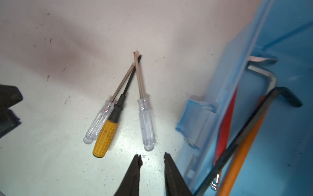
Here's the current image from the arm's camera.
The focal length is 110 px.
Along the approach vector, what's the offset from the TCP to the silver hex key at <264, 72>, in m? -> 0.083 m
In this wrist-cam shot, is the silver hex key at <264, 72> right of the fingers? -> yes
